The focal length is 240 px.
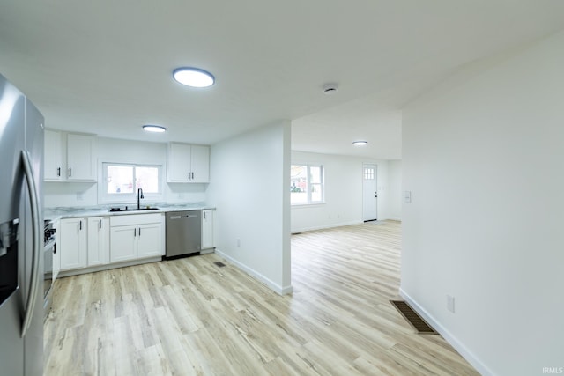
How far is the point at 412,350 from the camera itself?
1951 millimetres

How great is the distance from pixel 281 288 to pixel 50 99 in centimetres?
322

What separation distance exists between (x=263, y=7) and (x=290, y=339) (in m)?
2.43

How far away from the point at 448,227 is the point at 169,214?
4.20 m

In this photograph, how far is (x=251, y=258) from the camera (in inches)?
144

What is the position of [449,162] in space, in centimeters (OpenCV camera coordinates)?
(147, -22, 207)

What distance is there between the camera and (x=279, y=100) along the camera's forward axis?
7.73 ft

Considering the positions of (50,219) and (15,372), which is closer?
(15,372)

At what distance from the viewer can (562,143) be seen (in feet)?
4.19

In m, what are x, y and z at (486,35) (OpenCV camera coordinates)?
(1.16, -0.87, 1.35)

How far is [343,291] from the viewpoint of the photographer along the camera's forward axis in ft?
10.0

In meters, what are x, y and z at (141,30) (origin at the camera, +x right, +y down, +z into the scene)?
(-0.76, -0.86, 1.28)

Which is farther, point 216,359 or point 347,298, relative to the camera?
point 347,298

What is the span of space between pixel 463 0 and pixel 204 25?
49.1 inches

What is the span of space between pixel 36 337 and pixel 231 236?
3.01 meters

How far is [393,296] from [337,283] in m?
0.71

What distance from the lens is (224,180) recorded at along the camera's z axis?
4516mm

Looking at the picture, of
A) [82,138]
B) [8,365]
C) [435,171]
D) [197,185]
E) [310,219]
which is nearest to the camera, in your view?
[8,365]

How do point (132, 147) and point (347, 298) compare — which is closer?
point (347, 298)

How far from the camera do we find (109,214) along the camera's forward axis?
3789mm

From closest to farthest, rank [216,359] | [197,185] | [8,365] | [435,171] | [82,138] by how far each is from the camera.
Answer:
[8,365] < [216,359] < [435,171] < [82,138] < [197,185]

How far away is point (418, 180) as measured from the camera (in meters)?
2.55

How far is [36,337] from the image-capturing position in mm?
1266
